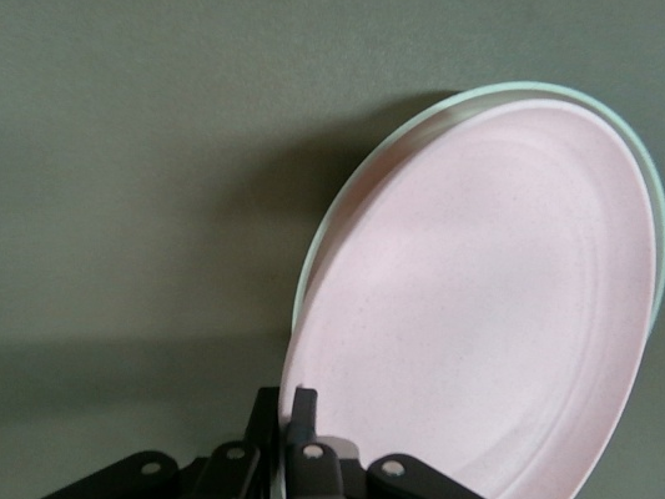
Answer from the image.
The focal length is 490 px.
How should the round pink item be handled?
Grip it firmly but gently by its rim and keep it steady so it doesn't slip or knock against anything.
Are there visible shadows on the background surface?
Yes, there are.
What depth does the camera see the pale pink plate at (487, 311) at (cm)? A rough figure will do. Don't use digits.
twenty-two centimetres
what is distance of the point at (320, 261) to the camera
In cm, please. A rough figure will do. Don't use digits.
seventeen centimetres
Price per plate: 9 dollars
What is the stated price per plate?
The stated price is 9 dollars per plate.
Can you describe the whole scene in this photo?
A black gripper is at the bottom of the view, with its jaws at the edge of a pale pink plate. Another dish with a pale green rim sits behind the pink one. The background is a plain grey-green surface with soft shadows on it.
